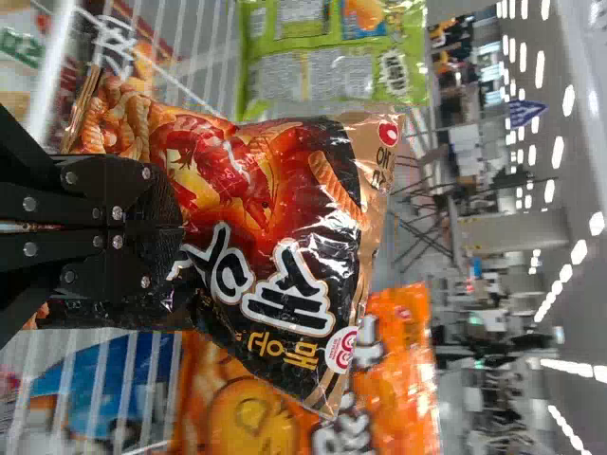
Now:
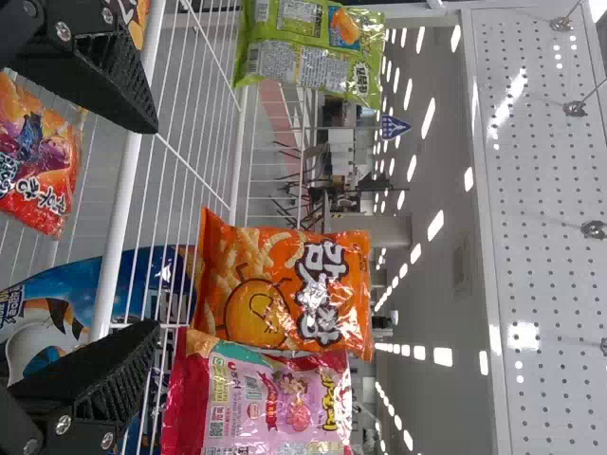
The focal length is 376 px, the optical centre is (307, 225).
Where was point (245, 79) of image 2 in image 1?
[249, 109]
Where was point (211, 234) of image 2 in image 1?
hidden
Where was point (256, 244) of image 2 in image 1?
hidden
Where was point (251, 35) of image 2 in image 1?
[249, 57]
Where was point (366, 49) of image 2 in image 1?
[397, 31]
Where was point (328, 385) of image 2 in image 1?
out of view
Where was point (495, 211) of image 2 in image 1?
out of view
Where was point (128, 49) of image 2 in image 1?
moved
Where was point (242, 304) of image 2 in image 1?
[226, 414]
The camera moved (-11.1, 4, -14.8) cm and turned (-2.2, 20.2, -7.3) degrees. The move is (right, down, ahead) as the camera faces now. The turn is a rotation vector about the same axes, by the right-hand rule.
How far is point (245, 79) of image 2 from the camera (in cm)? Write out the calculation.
Match in image 1: (249, 109)
Lens distortion: small
Corrected for the turn = (249, 109) rotated by (2.2, -20.2, 7.3) degrees = (117, 61)
Parallax in x = 117 - 245 = -128 px
Pixels from centre = 117 - 307 = -190 px
Depth = (focal length * move right - pixels from centre * move ahead) / parallax = (376 * (-11.1) - (-190) * (-14.8)) / (-128) = (-4173.6 - 2812) / (-128) = -6985.6 / (-128) = 54.6 cm
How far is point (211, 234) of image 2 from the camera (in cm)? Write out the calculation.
Match in image 1: hidden, so can't triangulate
Depth by eye: about 43.2 cm
